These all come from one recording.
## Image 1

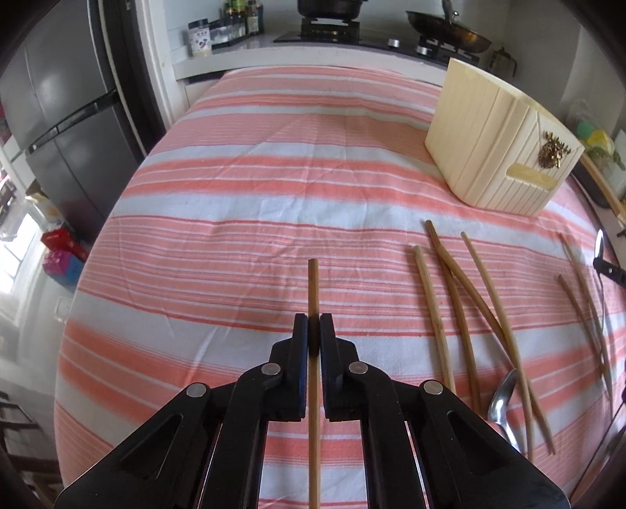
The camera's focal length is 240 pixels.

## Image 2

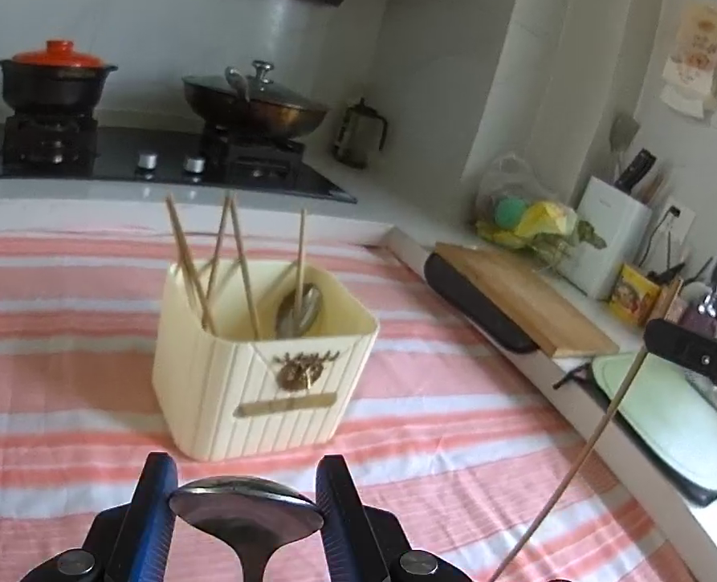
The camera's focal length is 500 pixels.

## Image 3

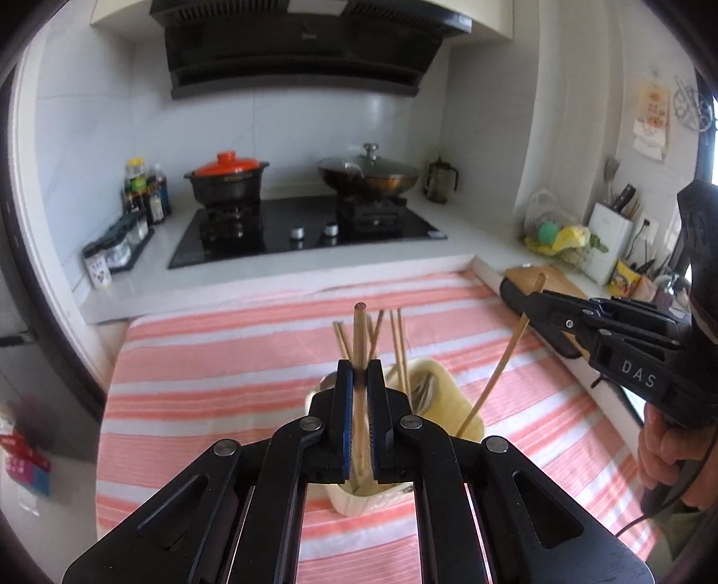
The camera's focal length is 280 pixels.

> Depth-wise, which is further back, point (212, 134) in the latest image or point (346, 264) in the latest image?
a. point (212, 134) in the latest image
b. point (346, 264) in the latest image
a
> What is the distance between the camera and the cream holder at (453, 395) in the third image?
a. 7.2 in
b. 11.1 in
b
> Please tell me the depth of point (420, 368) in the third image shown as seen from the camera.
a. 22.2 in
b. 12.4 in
b
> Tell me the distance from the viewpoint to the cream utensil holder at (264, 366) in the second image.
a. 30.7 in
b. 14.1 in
b
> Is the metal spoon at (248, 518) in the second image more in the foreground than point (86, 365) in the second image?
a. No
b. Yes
b
